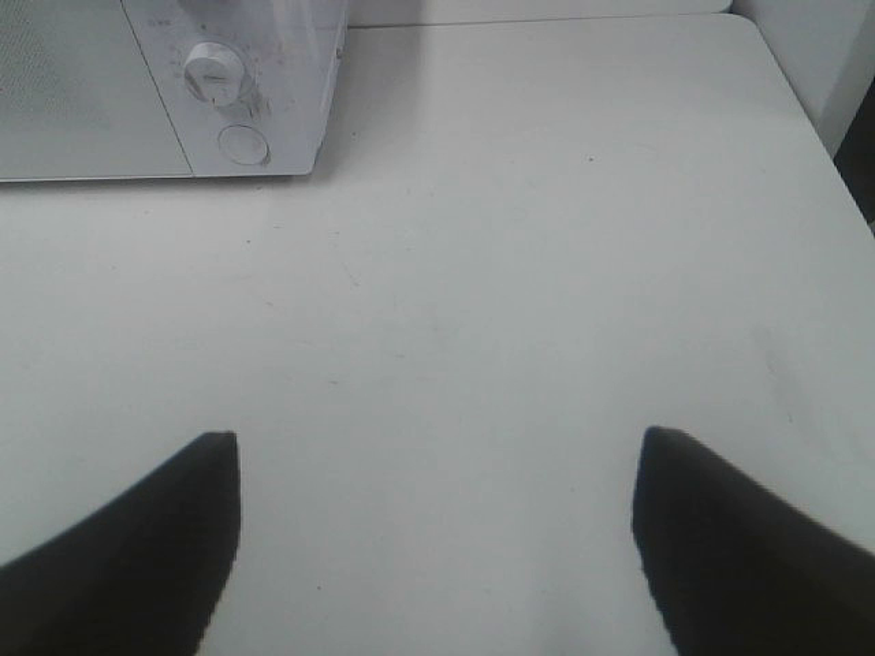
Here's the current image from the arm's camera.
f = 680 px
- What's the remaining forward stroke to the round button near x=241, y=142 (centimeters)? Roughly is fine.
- Roughly 41cm.
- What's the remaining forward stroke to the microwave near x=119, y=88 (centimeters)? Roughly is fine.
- Roughly 39cm.
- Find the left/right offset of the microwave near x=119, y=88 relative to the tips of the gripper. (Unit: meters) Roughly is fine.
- Left: 0.21m.
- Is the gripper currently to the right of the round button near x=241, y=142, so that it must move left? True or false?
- True.
